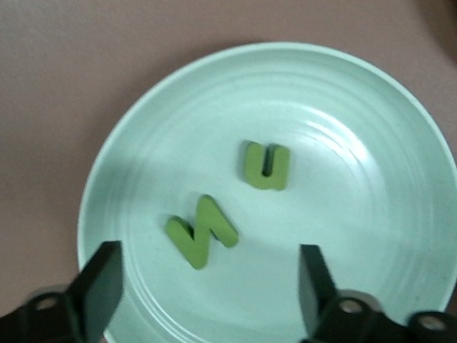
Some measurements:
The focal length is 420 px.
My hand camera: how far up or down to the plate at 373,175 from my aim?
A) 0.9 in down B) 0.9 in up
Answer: B
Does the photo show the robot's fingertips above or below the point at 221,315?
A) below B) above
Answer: B
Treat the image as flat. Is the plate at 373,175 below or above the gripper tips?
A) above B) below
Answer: A
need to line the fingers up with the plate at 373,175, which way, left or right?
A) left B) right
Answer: B
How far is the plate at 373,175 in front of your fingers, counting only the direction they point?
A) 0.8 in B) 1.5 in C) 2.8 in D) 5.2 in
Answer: C
